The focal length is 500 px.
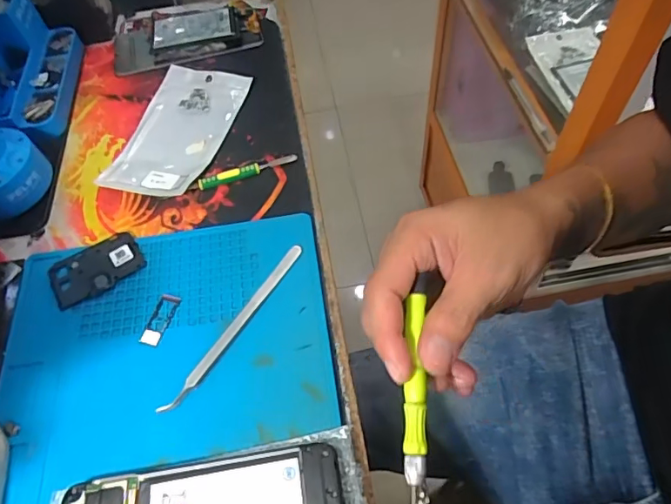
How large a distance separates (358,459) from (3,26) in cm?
50.1

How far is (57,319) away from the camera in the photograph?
371 mm

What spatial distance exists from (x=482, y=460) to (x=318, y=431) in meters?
0.230

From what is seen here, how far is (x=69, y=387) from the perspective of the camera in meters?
0.342

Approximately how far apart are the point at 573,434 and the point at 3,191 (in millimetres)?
511

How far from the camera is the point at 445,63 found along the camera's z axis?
90.2 cm

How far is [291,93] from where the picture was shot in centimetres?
49.1

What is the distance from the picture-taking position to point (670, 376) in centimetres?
41.8

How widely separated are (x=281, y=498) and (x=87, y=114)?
1.331ft

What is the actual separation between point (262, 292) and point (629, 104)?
1.246 feet

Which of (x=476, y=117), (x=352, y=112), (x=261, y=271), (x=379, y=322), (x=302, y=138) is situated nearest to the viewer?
(x=379, y=322)

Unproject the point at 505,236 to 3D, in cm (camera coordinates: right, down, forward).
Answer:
(8.6, -0.8, 25.6)

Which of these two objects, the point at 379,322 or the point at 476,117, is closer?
the point at 379,322

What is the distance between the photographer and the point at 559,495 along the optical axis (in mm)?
425

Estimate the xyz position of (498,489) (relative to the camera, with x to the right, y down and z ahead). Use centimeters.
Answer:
(15.0, 22.0, 47.1)

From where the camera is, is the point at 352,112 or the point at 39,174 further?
the point at 352,112

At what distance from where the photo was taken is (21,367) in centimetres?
35.2

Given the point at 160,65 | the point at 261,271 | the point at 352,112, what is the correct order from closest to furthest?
the point at 261,271 < the point at 160,65 < the point at 352,112

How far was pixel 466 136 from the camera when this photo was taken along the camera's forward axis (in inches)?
39.32

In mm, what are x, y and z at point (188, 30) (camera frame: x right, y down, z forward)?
(-158, -238, 536)

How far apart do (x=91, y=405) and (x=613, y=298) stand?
481mm

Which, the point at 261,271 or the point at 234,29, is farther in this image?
the point at 234,29

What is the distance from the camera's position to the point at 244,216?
41.5 centimetres
